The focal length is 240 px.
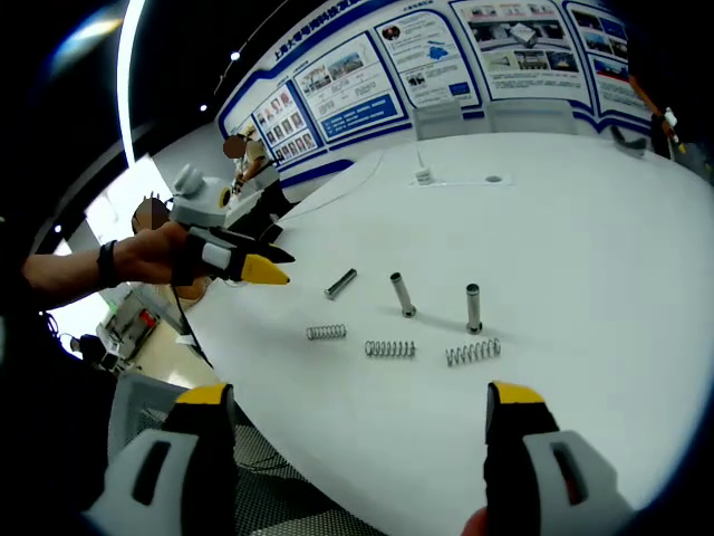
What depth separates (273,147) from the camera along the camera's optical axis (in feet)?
10.299

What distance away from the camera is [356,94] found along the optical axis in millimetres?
1925

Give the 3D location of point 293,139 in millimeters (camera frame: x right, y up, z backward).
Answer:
(-954, 1946, -2817)

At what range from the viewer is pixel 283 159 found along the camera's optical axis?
3223 mm

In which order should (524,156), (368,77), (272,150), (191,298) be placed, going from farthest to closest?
(272,150), (368,77), (191,298), (524,156)

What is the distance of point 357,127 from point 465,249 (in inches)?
100.26

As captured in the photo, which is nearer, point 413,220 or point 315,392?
point 315,392

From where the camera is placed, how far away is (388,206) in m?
0.513

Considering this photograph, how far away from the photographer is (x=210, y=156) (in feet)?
11.445

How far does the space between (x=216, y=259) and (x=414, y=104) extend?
231.2cm

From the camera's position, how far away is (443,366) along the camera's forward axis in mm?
199

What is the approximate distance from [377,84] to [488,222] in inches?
90.08

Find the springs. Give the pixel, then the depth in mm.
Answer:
[389,350], 234 mm

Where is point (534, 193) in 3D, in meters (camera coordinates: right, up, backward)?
(0.331, 0.158, -0.338)

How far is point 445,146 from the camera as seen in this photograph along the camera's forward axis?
77.0cm

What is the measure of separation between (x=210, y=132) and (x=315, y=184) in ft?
9.264

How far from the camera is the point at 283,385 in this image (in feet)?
0.825

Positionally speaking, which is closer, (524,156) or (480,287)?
(480,287)
